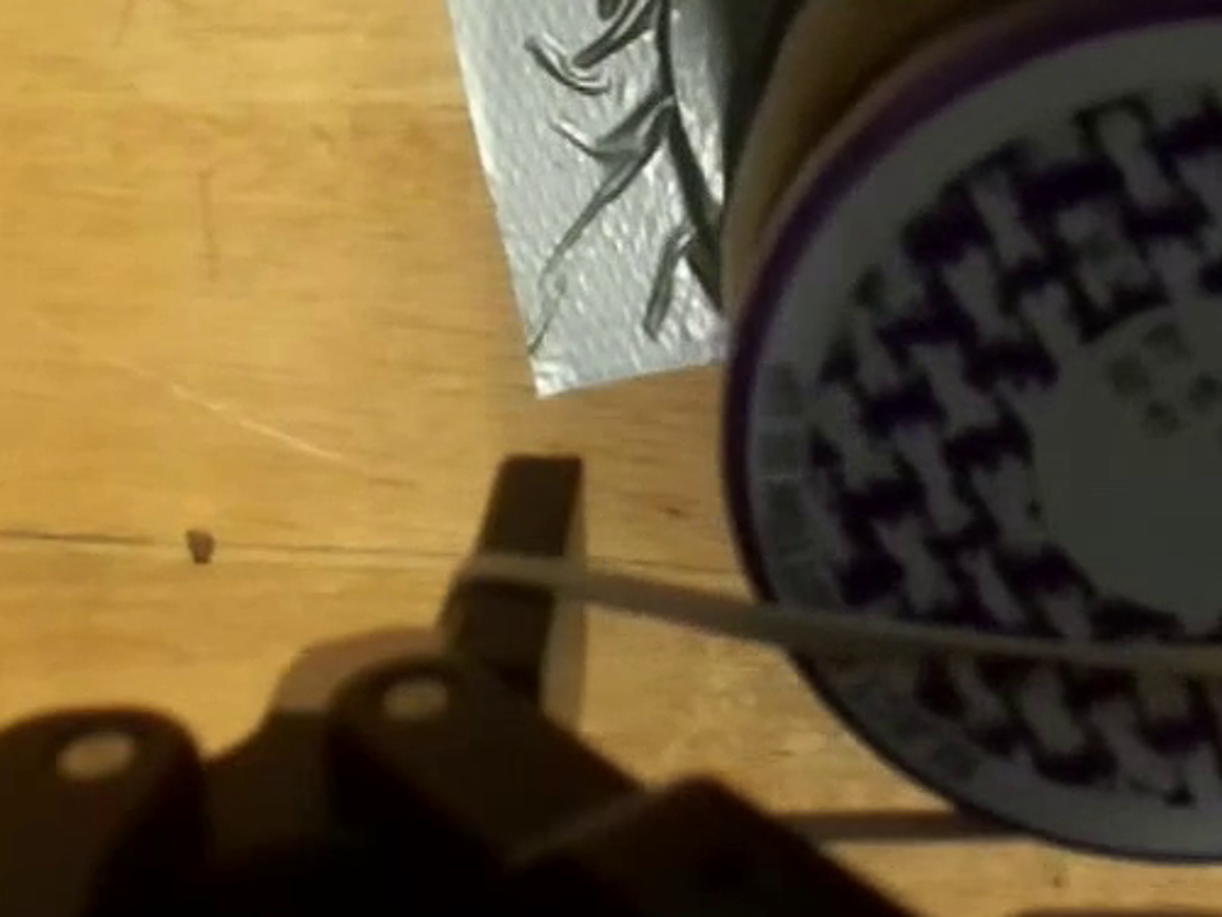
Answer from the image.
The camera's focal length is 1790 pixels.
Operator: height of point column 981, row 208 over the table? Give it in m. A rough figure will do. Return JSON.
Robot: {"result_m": 0.14}
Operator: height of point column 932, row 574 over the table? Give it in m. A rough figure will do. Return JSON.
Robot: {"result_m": 0.14}
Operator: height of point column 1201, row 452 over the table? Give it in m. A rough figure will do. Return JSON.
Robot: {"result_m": 0.14}
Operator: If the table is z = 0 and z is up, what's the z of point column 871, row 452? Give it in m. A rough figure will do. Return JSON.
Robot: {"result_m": 0.14}
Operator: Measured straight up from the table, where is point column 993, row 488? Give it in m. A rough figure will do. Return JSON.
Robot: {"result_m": 0.14}
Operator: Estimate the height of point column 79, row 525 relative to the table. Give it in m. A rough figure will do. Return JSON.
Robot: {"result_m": 0.00}
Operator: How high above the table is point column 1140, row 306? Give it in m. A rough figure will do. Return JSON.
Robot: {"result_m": 0.14}
